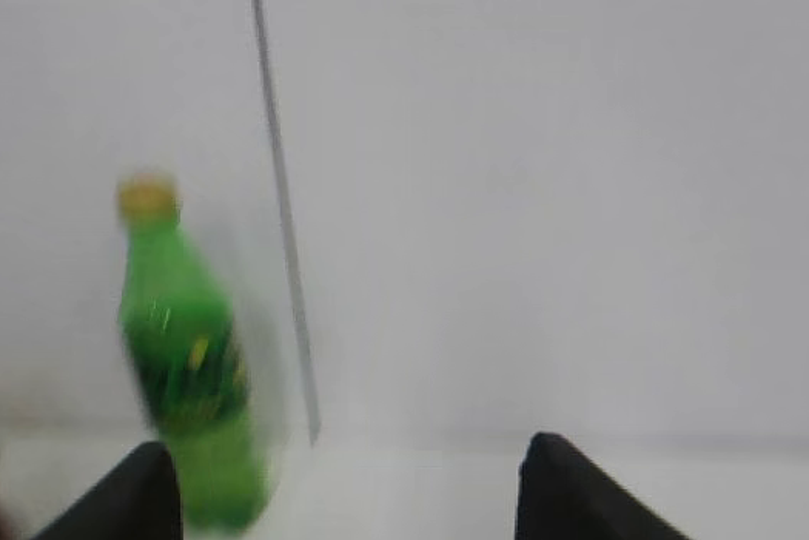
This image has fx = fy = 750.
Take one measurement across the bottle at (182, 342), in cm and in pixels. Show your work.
Actual size ≈ 20.0 cm
Opposite edges: (141, 177), (229, 530)
Size in pixels = √((229 - 141)² + (530 - 177)²) = 364 px
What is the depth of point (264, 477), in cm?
44.7
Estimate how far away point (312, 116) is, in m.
0.407
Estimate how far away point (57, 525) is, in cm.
9.2
